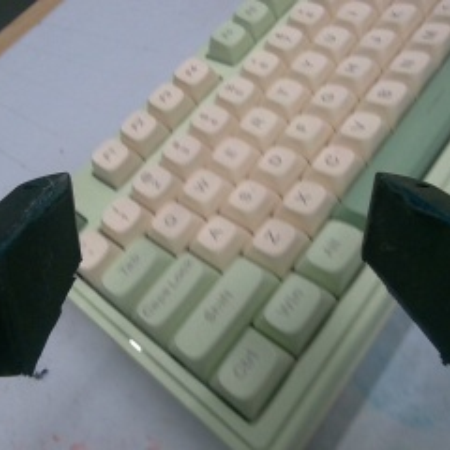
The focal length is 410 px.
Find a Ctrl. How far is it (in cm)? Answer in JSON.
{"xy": [257, 362], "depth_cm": 12.0}
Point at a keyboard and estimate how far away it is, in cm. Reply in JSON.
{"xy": [334, 90], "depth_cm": 16.8}
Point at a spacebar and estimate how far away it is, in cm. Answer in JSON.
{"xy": [411, 149], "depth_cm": 14.4}
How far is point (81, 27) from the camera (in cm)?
34.4
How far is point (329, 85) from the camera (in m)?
0.170
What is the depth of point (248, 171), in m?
0.165
